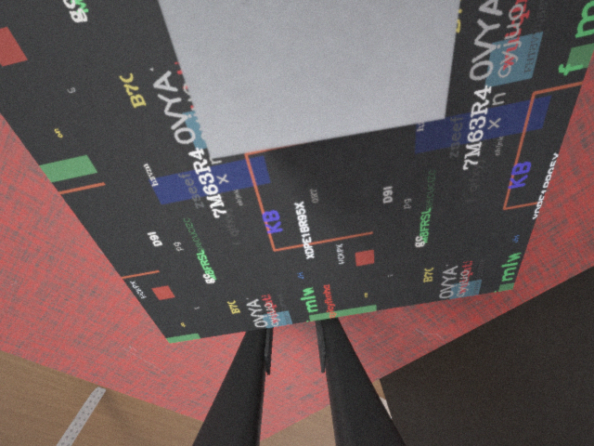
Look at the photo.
The point at (x=559, y=308) appears at a camera distance of 36.3 cm.
The cube seen at (x=310, y=67) appears at a camera distance of 2.7 cm.
The point at (x=587, y=187) appears at a camera distance of 11.1 cm.
